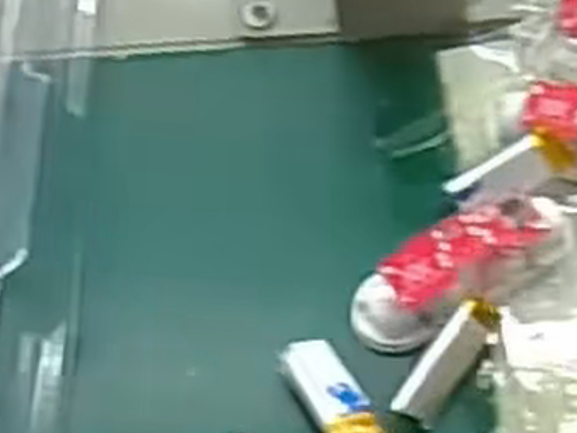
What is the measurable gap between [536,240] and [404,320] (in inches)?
1.59

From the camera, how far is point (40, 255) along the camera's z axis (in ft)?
1.19

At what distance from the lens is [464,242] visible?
1.108 feet

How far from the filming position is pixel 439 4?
14.50 inches

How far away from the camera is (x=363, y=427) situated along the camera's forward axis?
0.32 m

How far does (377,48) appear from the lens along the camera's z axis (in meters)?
0.39

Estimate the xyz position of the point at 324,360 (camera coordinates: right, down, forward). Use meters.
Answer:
(0.009, 0.037, 0.336)

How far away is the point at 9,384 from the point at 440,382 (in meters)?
0.11

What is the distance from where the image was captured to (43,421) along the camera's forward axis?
13.57 inches

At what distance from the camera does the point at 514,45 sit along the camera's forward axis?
38.1 cm

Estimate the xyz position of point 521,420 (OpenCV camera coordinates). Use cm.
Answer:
(6.0, 5.2, 33.5)

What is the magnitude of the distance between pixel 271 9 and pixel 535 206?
10.3cm

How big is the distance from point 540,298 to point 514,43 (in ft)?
0.26

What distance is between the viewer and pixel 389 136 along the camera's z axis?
0.37 m

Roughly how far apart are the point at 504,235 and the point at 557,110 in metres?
0.04

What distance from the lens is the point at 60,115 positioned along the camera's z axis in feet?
1.23

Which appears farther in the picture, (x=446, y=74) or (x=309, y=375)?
(x=446, y=74)

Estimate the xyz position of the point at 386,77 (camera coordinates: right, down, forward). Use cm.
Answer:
(2.9, -4.1, 38.6)

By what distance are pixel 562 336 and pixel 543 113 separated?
60 mm
